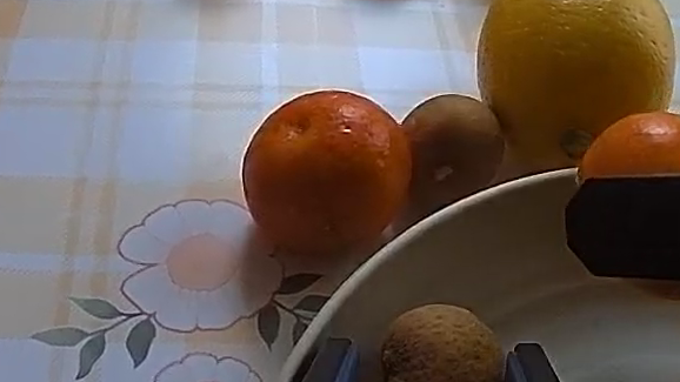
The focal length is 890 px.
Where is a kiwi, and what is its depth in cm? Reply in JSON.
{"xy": [453, 136], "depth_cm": 21.5}
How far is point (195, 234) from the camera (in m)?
0.208
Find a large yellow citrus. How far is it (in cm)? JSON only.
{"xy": [577, 35], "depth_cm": 21.4}
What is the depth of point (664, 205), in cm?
14.0
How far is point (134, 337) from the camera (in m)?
0.185
